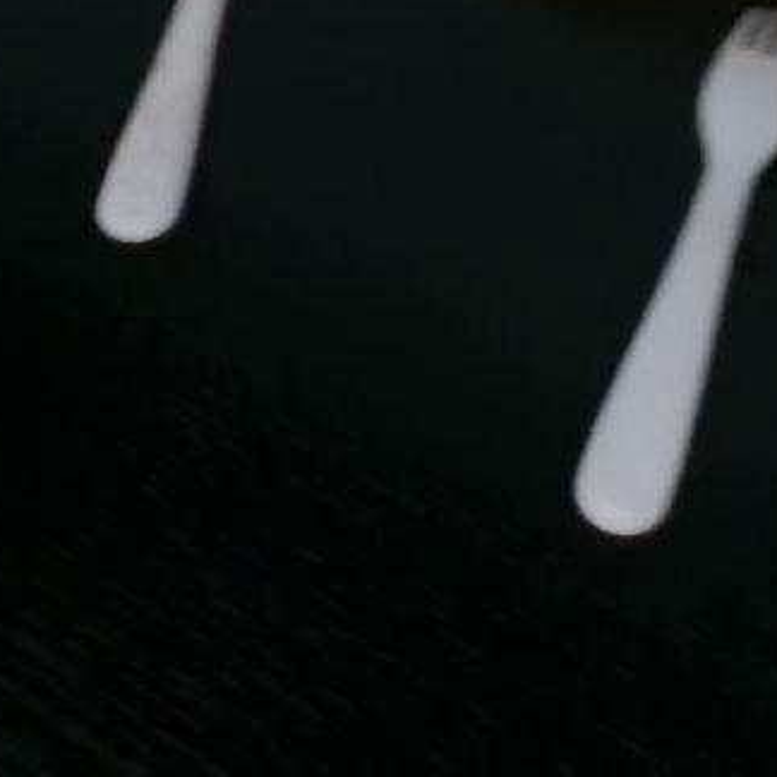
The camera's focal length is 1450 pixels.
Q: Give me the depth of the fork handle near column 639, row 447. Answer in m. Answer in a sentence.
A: From the lens, the fork handle near column 639, row 447 is about 0.347 m away.
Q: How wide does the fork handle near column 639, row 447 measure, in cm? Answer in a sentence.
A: The real width of the fork handle near column 639, row 447 is roughly 1.9 cm.
